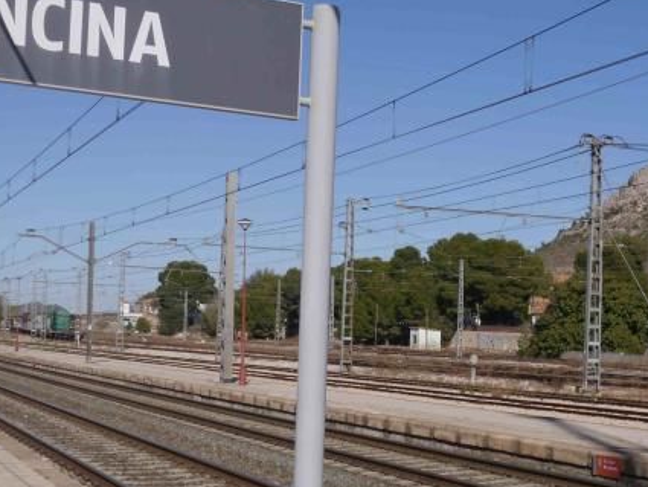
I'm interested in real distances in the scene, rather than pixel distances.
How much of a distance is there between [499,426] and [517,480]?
22.3 ft

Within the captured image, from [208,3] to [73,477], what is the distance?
11.6 m

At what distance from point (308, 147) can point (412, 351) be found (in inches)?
2614

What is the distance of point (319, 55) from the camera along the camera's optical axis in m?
4.98

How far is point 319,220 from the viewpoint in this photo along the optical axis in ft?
15.4

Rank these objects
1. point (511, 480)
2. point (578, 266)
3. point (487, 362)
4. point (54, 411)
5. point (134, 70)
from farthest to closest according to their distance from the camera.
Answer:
point (578, 266) → point (487, 362) → point (54, 411) → point (511, 480) → point (134, 70)

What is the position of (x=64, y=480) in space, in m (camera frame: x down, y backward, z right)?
(3.03, -15.11, -3.29)

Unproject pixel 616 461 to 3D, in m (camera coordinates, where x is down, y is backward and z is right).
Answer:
(3.01, -15.64, 4.04)

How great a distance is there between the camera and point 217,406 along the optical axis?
3092 cm

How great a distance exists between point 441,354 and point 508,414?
4202cm

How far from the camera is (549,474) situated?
50.1 feet

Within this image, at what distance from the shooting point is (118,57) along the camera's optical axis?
5.04 metres

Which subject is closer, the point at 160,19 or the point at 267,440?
the point at 160,19

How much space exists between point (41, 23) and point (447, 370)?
4459cm

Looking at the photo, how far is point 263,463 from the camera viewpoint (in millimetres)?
17417

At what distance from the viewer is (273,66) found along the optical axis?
204 inches

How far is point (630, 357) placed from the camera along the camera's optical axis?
6227 centimetres

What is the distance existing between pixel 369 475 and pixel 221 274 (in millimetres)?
27036

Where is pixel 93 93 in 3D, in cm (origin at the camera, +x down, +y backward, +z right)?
(-62, -503, -95)

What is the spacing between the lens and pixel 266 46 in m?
5.21

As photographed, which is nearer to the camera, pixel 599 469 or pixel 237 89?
pixel 237 89

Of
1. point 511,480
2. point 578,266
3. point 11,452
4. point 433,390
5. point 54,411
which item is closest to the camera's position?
point 511,480

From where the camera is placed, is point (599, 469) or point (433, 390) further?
point (433, 390)
